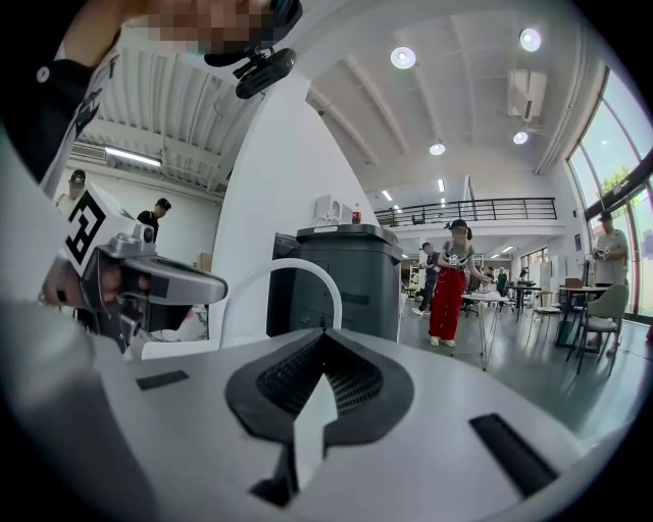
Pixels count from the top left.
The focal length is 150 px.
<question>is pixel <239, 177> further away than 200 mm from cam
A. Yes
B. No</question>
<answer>A. Yes</answer>
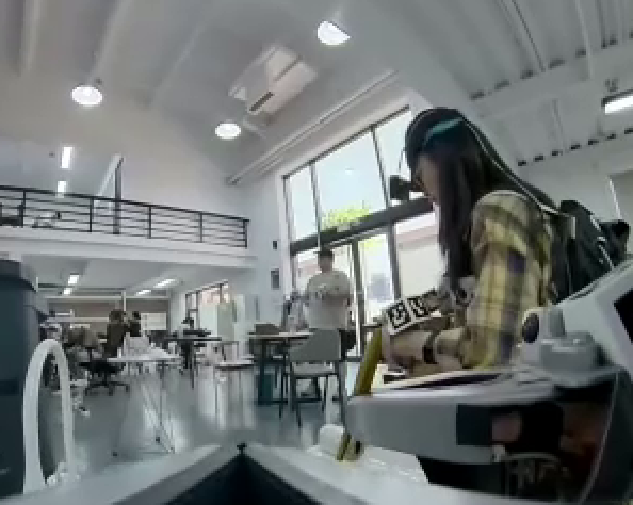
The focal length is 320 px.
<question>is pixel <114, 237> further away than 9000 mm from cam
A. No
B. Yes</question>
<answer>A. No</answer>
